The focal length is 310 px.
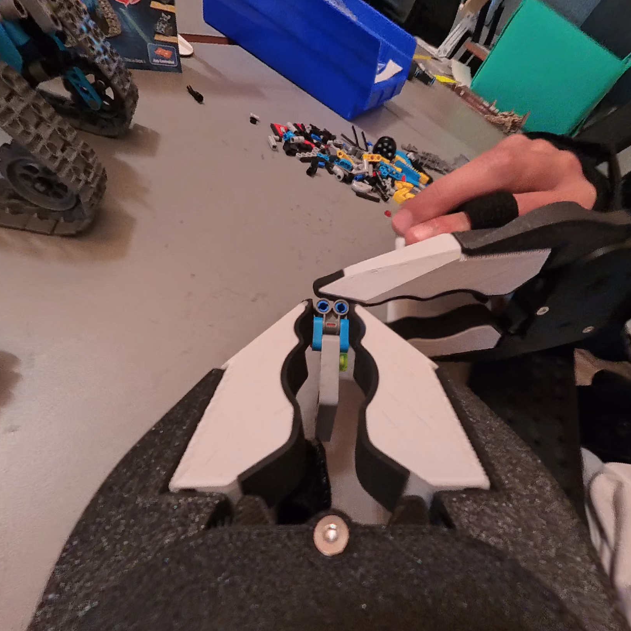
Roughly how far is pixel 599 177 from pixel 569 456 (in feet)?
0.613

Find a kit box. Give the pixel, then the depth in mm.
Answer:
(141, 10), 326 mm

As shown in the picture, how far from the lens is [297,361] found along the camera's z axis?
10.1cm

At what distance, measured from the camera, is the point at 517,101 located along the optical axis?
110.2 centimetres

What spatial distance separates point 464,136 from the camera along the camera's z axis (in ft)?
2.403

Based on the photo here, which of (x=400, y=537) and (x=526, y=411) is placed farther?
(x=526, y=411)

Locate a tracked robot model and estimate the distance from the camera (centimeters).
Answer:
(36, 130), 16.4 centimeters

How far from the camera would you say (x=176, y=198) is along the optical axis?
255mm

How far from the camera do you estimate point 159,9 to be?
1.107ft

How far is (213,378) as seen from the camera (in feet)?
0.297

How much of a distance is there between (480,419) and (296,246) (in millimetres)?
223

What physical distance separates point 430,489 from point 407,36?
0.723 m

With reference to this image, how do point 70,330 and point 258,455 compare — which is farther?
point 70,330

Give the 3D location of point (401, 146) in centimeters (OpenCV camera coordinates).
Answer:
(14.2, -27.6, 52.2)

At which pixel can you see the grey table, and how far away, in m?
(165,263), 0.213 m

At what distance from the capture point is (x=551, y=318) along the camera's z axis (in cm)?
15.6

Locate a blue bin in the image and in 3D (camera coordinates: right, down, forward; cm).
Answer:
(305, 34), at (-1.2, -37.9, 45.0)

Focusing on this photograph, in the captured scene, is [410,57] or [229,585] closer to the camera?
[229,585]

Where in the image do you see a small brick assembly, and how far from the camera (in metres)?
(327, 364), 0.125 metres

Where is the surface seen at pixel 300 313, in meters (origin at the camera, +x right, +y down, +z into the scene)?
(-0.006, 0.000, 0.124)

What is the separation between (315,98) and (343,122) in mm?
61

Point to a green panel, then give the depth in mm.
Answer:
(542, 66), 1024 mm

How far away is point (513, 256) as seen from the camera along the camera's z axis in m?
0.128
